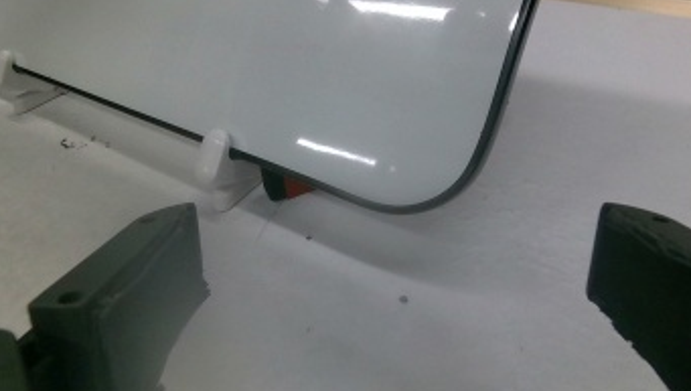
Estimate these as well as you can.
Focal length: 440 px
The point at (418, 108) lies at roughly 144 millimetres from the camera.
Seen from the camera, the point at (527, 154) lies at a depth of 204 millimetres.
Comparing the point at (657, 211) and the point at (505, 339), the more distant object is the point at (657, 211).
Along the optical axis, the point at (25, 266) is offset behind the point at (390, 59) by 30 millimetres.
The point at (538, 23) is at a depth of 298 millimetres.
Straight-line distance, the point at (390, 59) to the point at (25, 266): 164 millimetres.
